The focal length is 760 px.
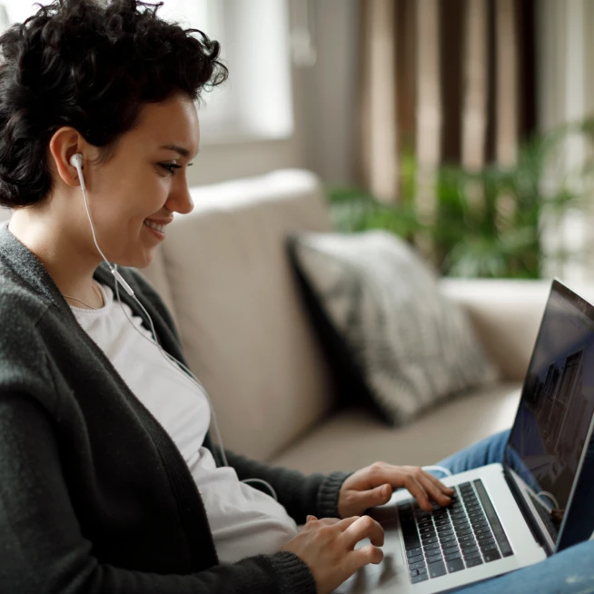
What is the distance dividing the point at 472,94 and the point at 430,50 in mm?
252

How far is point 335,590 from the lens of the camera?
0.91 meters

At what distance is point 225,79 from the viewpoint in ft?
3.37

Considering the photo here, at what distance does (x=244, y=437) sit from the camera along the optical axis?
1441mm

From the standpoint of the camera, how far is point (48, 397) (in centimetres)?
72

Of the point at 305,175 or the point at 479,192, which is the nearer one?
the point at 305,175

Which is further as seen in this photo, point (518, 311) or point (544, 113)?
point (544, 113)

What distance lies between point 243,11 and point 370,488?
195cm

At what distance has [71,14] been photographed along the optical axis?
0.84m

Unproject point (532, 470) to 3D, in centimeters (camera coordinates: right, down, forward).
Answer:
(30, 22, 99)

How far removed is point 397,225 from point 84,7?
1.85 m

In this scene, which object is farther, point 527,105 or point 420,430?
point 527,105

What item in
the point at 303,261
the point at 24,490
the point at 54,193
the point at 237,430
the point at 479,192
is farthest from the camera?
the point at 479,192

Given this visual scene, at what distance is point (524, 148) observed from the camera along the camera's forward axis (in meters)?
2.88

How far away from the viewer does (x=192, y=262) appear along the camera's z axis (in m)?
1.45

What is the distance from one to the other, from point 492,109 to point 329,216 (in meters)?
1.23

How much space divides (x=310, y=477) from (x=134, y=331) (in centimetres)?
35

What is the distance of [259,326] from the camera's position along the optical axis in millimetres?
1571

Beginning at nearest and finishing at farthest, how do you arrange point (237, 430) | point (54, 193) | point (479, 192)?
point (54, 193), point (237, 430), point (479, 192)

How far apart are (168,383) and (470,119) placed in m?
2.25

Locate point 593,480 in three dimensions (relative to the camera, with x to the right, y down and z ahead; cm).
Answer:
(32, 20, 81)

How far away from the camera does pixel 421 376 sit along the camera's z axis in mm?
1753

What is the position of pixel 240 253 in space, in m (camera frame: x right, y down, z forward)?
(-0.12, -0.09, 1.60)
